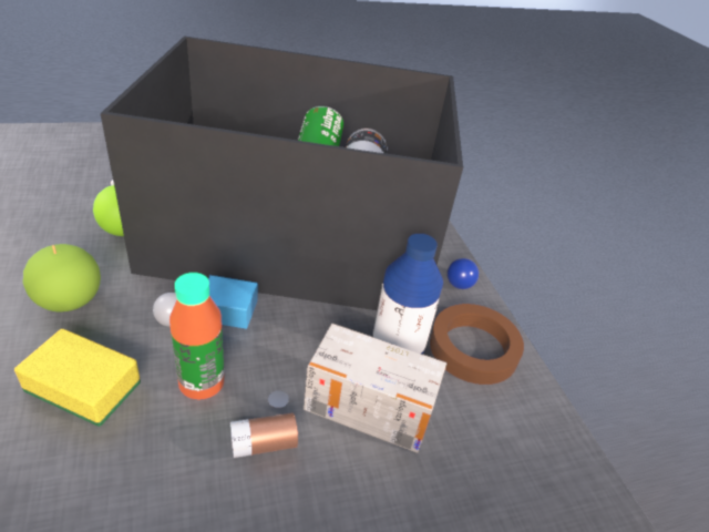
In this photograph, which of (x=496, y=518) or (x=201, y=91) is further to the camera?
(x=201, y=91)

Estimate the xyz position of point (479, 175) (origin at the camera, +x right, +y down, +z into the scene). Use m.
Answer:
(0.616, -0.446, 2.732)

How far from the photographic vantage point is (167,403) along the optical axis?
0.570m

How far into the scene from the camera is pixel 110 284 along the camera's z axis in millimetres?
693

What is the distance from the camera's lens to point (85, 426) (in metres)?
0.540

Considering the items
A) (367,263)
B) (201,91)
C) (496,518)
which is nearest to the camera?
(496,518)

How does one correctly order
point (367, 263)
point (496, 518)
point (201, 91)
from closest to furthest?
point (496, 518) → point (367, 263) → point (201, 91)

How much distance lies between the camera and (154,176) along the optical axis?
61.4 centimetres

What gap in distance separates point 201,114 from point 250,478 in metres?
0.552

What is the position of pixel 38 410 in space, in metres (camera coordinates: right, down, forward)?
(-0.313, 0.143, 0.548)

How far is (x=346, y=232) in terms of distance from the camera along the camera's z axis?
637 mm

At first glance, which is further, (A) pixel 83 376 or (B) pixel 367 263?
(B) pixel 367 263

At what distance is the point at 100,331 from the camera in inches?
24.91

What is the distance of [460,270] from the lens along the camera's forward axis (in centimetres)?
73.4

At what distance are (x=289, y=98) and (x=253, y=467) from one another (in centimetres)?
52.0

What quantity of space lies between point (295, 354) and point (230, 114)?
1.316 ft

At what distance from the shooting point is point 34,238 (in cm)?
74.2

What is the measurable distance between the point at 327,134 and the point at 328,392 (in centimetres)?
32.6

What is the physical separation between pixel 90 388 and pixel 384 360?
28.6 centimetres

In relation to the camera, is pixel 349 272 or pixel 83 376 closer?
pixel 83 376

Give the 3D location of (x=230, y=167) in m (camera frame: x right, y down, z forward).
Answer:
(-0.134, -0.106, 0.597)

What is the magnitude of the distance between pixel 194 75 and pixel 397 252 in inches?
16.26

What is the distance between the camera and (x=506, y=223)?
2432mm
